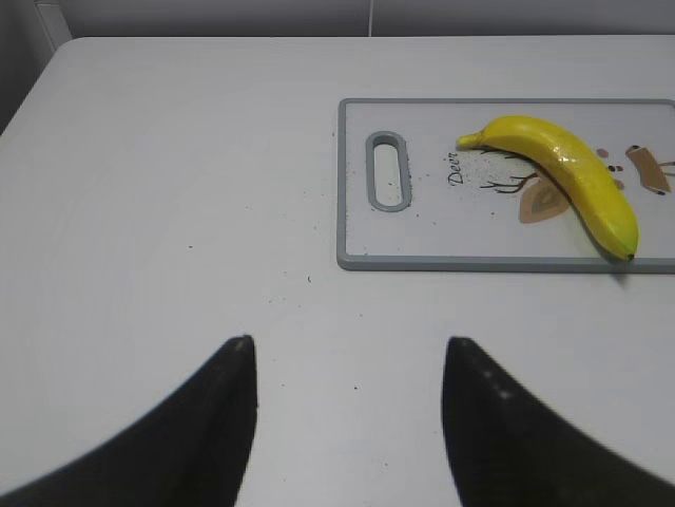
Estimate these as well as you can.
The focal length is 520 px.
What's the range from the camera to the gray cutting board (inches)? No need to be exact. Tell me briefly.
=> The gray cutting board has a depth from the camera of 18 in.
